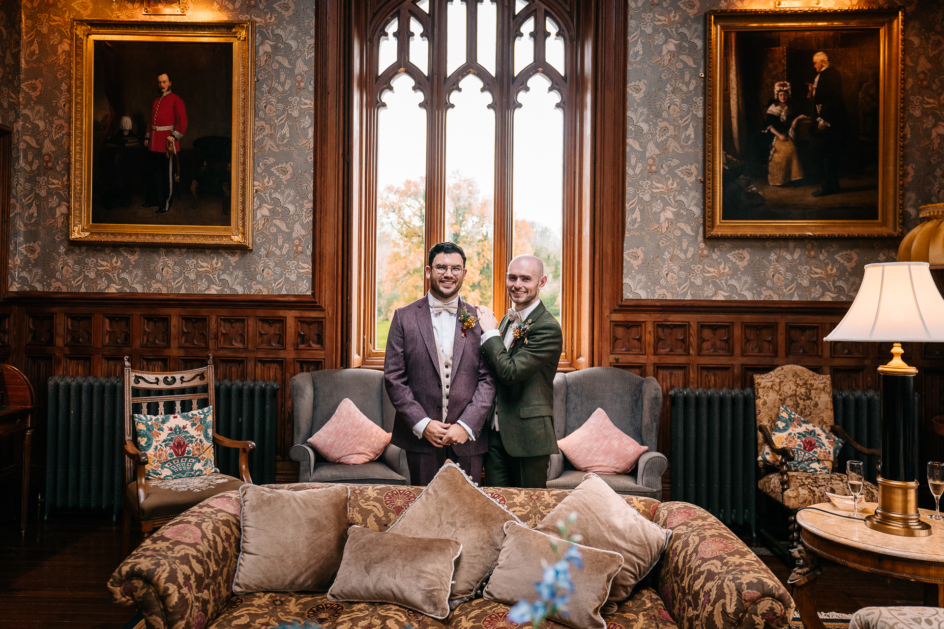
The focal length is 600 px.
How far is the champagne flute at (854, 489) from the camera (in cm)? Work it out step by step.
Edge pixels: (855, 460), (855, 518)
Actual size ≈ 23.6 cm
Size in the image = 518 - 460 = 58 px
Depth = focal length · actual size / size in the image = 600 · 23.6 / 58 = 244.1 cm
